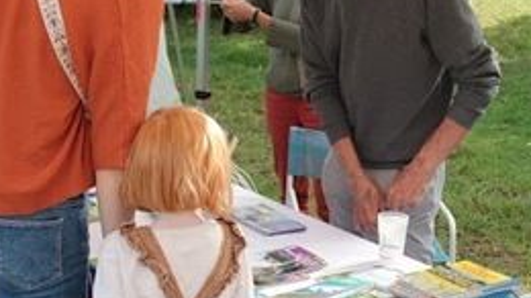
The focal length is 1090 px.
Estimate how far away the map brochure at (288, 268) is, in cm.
260.5
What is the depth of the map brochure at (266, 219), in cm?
299.2
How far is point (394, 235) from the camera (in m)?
2.666
